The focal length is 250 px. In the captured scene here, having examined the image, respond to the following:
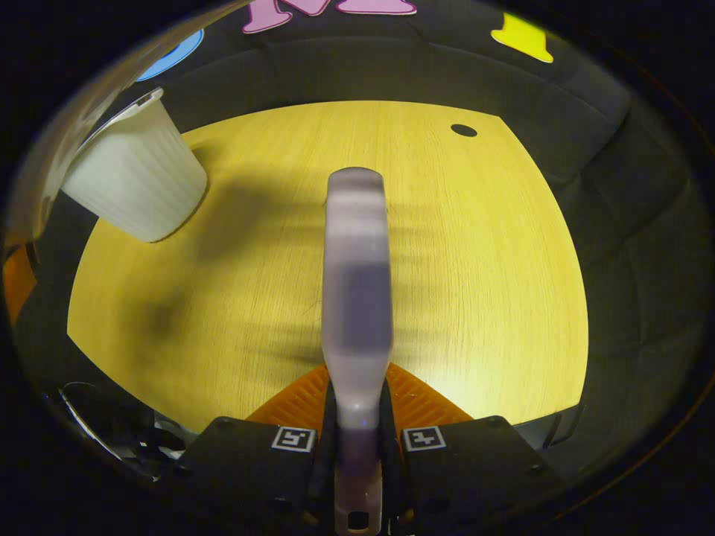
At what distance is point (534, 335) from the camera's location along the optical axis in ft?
0.64

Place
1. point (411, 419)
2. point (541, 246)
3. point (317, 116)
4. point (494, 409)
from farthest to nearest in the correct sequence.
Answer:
point (317, 116) → point (541, 246) → point (494, 409) → point (411, 419)

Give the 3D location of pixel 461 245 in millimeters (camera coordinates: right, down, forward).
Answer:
(113, -28, 240)

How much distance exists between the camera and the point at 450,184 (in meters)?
0.27

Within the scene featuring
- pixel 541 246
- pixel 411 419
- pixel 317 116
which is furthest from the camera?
pixel 317 116

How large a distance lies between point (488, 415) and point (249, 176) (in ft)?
1.48

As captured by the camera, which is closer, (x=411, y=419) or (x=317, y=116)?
(x=411, y=419)

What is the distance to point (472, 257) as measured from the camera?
0.767 ft

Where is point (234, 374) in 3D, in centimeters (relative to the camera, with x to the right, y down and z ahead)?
(-12.2, 12.0, 19.3)

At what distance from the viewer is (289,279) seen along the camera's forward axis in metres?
0.23

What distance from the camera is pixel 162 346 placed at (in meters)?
0.20

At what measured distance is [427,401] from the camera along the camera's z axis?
3.66 inches

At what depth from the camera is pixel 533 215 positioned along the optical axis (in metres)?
0.25

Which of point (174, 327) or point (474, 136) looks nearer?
point (174, 327)

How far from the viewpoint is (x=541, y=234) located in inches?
9.43

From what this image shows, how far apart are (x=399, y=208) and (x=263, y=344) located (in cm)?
21.9

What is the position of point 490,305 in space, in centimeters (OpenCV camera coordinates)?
(13.5, 4.2, 21.2)

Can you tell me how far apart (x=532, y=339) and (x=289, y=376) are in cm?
25.3

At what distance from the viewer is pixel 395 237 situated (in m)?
0.25

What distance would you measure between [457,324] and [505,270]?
9.0 centimetres

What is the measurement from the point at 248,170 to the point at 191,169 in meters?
0.09

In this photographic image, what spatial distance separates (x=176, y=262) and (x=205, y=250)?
54mm

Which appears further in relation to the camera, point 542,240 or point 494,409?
point 542,240
